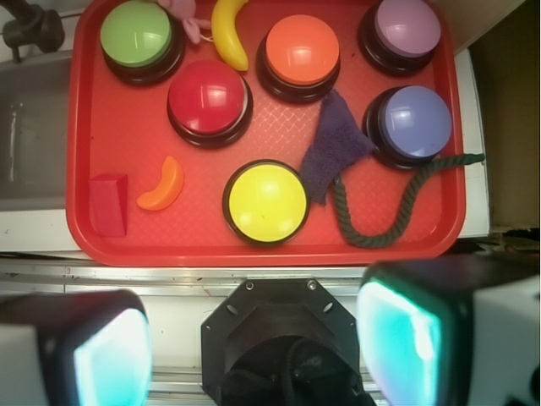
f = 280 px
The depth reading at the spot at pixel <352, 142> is 0.270 meters.
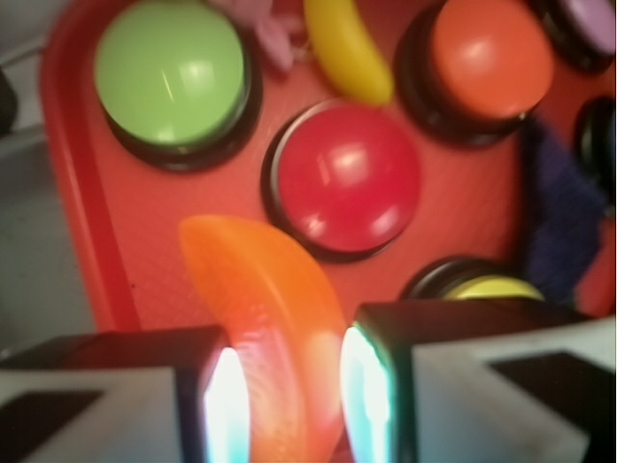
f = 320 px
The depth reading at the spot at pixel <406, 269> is 0.193 meters.
